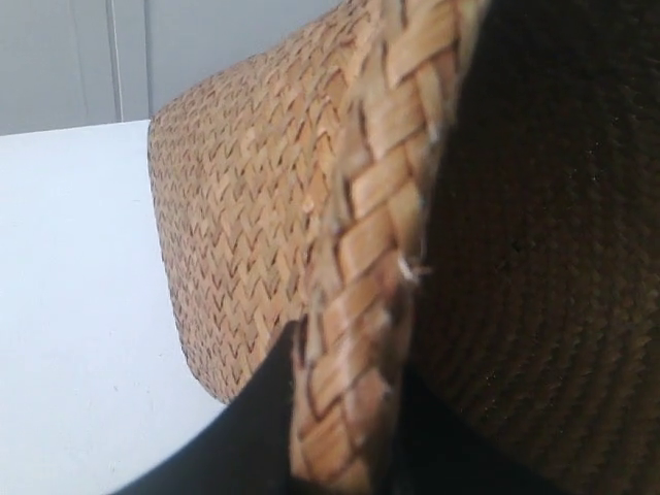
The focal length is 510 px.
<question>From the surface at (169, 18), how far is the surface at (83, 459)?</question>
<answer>0.465 metres</answer>
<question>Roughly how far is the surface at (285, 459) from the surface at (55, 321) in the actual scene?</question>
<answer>Looks like 0.427 metres.</answer>
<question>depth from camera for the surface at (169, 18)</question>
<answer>I'd estimate 0.590 metres.</answer>
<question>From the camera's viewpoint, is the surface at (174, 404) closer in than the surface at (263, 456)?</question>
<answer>nope</answer>
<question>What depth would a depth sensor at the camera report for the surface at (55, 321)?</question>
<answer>Roughly 0.428 metres from the viewpoint.</answer>
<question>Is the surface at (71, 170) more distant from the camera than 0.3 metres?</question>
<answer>yep</answer>
